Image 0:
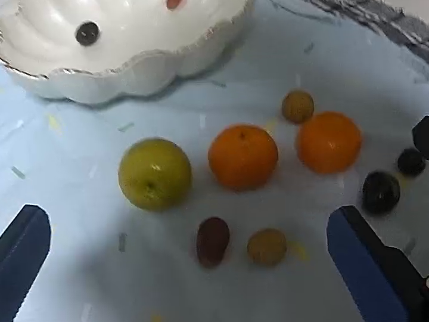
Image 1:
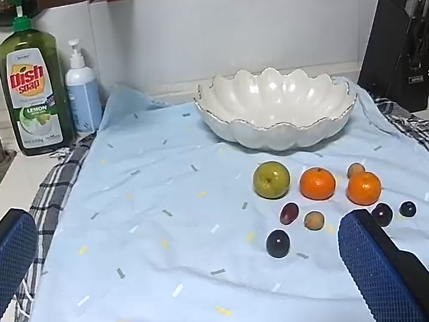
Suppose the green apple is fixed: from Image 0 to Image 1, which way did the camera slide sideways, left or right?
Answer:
left
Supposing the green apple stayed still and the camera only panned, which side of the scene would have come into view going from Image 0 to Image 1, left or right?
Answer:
left
